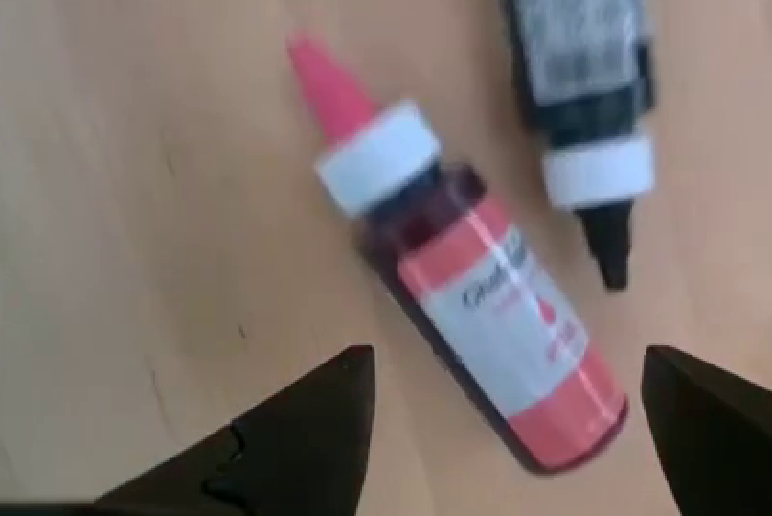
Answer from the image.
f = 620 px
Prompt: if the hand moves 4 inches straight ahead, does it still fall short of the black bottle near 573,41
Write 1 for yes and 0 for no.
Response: 0

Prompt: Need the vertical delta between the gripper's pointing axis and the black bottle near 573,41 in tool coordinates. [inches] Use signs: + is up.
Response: +2.1

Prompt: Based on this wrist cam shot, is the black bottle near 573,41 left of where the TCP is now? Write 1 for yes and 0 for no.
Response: 0

